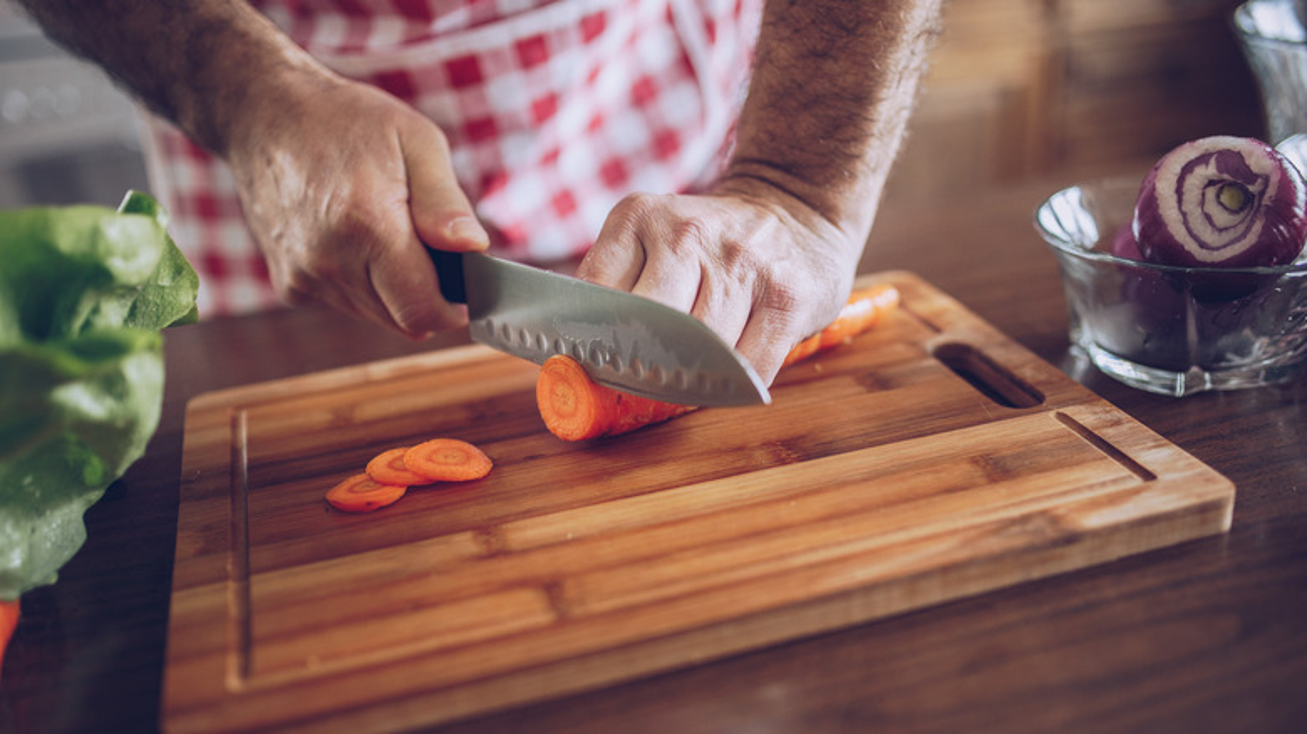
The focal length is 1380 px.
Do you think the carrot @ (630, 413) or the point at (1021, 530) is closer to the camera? The point at (1021, 530)
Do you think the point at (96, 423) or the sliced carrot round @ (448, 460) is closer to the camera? The point at (96, 423)
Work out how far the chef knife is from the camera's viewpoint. About 617mm
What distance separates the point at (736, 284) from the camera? About 622mm
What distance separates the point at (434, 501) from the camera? About 600mm
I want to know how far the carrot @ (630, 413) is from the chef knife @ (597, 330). About 42mm
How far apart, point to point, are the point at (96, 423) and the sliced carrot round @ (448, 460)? About 165mm
